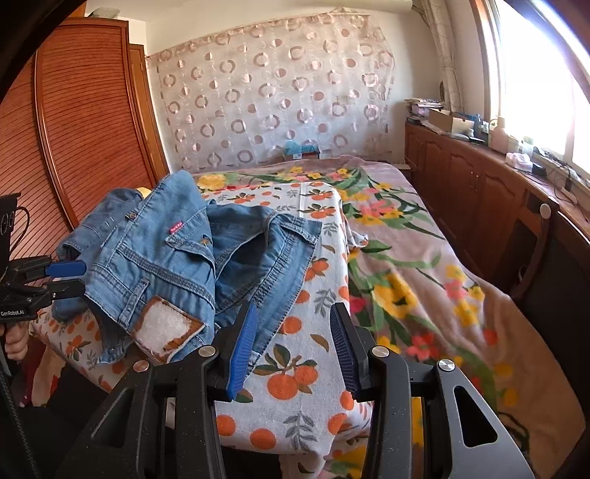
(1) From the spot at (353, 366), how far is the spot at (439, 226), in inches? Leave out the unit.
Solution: 71.2
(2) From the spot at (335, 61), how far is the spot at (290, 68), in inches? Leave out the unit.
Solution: 15.1
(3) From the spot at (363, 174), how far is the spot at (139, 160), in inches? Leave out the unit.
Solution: 51.7
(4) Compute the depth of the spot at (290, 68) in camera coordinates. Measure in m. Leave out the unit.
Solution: 1.498
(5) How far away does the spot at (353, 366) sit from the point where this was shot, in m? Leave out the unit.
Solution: 0.078
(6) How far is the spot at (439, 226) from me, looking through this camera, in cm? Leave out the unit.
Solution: 150.0
